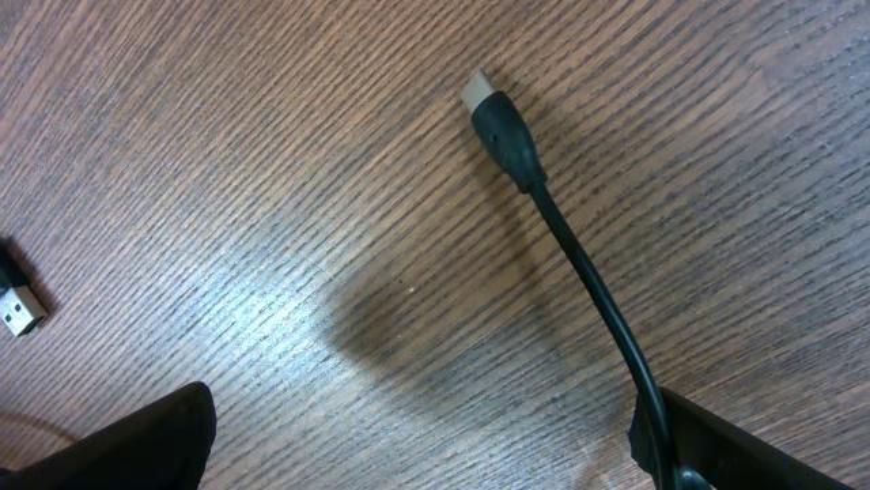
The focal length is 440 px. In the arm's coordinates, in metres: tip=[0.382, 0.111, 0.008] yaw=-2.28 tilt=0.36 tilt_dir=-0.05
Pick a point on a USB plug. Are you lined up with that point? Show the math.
USB plug: at (22, 312)
Where the gripper would land: (447, 369)
Error right in the picture: about -0.138 m
Error up in the picture: about 0.006 m
Picture right, in the arm's axes = (cos(yaw), sin(yaw)) = (cos(-2.28), sin(-2.28)) = (-0.651, -0.759)
Picture up, in the arm's axes = (-sin(yaw), cos(yaw)) = (0.759, -0.651)
Move = error right * picture right + error up * picture up = -0.138 * (-0.651, -0.759) + 0.006 * (0.759, -0.651) = (0.094, 0.101) m
Target = tip + move = (0.382, 0.111) + (0.094, 0.101) = (0.476, 0.212) m
Distance to move = sqrt(0.094^2 + 0.101^2) = 0.138 m
Lined up (within 0.02 m)? 0.138 >= 0.02, so no
